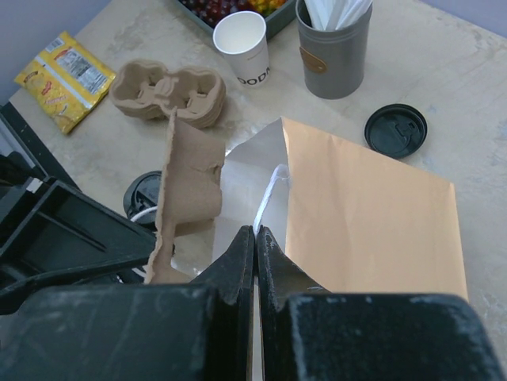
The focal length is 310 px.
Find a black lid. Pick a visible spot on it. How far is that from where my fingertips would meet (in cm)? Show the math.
Where the fingertips would meet: pixel (256, 232), depth ≈ 14.9 cm
Black lid: pixel (397, 128), depth ≈ 50.2 cm
Forward = object depth − fingertip depth = 50.2 − 14.9 = 35.3 cm
Right of the fingertips ≈ 22.4 cm
Down from the fingertips ≈ -12.5 cm
Straight-line distance = √(forward² + right² + down²) = √(35.3² + 22.4² + (-12.5)²) = 43.6 cm
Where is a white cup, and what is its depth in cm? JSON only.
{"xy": [240, 33], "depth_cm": 52.6}
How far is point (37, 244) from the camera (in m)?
0.204
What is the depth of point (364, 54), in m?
0.484
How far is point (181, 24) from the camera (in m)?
0.691
